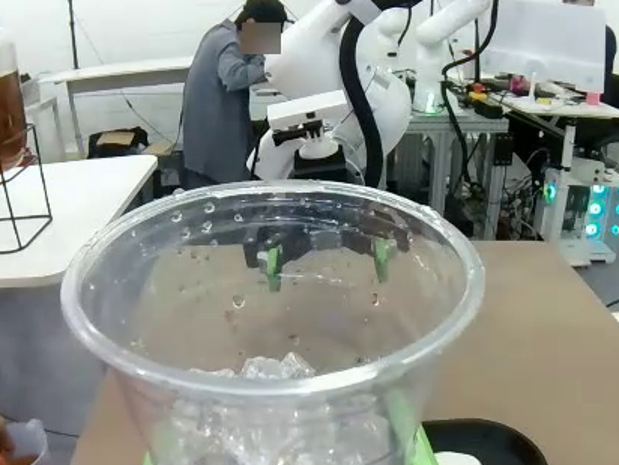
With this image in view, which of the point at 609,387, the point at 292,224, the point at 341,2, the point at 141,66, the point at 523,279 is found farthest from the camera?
the point at 141,66

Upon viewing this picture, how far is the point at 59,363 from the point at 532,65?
2368mm

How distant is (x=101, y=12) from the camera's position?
345.2 centimetres

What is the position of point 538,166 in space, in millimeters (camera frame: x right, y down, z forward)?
(1202, -366, 2669)

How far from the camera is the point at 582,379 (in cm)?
49.6

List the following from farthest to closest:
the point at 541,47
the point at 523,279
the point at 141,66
the point at 141,66
the point at 541,47
the point at 523,279

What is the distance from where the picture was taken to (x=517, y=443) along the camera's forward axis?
0.408 meters

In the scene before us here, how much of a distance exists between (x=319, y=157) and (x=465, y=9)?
1.844m

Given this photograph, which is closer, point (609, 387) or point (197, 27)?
point (609, 387)

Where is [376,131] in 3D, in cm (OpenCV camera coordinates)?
(7.4, -11.2, 59.1)

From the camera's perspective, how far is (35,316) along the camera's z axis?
2200 mm

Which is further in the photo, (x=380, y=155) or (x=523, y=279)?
(x=523, y=279)

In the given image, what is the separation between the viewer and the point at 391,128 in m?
0.613

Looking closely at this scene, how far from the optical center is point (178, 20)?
354.0cm

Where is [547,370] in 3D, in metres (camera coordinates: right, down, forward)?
(0.248, 0.137, 0.509)

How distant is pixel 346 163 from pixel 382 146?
8.6 centimetres

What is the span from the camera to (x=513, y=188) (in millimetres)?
2681

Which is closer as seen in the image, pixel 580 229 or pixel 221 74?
pixel 221 74

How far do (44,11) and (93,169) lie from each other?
306.8cm

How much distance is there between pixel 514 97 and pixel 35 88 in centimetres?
281.1

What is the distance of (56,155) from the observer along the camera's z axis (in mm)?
3469

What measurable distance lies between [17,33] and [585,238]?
398.3cm

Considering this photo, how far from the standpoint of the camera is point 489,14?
87.17 inches
